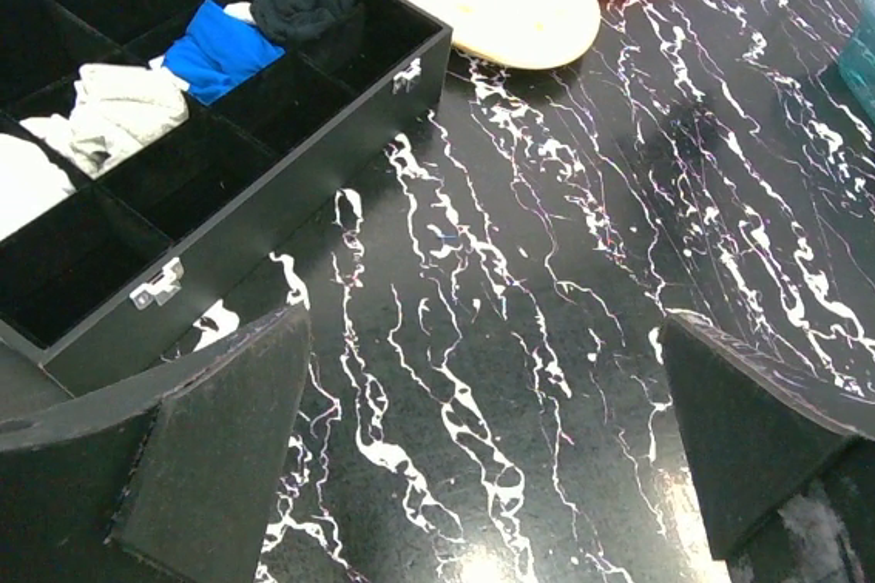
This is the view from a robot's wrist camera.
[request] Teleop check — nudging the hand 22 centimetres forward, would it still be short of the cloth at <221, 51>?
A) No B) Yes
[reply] B) Yes
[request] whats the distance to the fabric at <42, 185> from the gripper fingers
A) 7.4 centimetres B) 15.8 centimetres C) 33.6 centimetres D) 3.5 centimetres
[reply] C) 33.6 centimetres
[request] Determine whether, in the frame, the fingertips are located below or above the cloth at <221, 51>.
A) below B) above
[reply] A) below
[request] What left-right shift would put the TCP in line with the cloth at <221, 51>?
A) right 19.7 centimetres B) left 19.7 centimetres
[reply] B) left 19.7 centimetres
